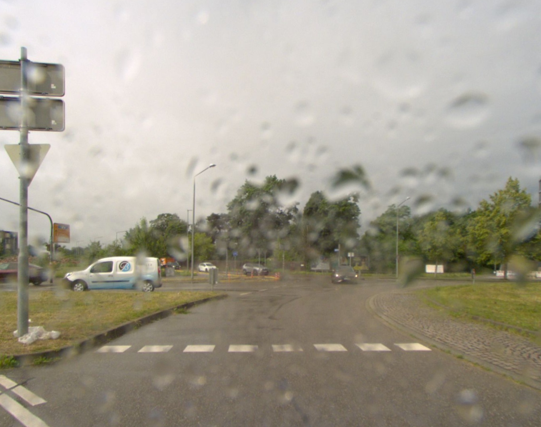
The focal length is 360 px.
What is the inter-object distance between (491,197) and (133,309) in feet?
176

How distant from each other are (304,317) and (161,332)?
4.17 meters

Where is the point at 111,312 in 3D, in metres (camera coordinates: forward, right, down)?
(10.16, -4.64, 2.86)

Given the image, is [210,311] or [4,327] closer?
[4,327]

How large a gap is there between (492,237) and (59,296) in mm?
49651

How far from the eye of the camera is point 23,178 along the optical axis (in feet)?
20.3

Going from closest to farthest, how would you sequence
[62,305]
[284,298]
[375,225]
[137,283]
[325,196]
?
[62,305], [284,298], [137,283], [325,196], [375,225]

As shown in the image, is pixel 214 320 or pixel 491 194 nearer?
pixel 214 320

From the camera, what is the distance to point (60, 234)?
92.9ft

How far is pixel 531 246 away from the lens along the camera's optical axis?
45.6m

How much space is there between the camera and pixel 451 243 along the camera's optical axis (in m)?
47.5

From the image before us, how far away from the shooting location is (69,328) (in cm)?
682

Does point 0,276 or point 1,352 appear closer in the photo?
point 1,352

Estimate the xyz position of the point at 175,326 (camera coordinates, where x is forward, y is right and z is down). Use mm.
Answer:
(8853, -2421, 2859)

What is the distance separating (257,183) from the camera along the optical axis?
7504 cm

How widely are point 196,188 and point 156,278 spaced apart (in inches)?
687

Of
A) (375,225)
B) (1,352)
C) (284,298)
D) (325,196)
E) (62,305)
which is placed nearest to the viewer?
(1,352)

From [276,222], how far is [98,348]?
233ft

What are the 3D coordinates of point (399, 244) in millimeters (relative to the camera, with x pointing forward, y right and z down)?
(66098, 23028, 5775)

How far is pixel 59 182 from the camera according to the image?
22.5 ft

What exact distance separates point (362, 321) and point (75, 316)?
300 inches

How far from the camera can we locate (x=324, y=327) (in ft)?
28.3

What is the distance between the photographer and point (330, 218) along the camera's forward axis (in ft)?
191
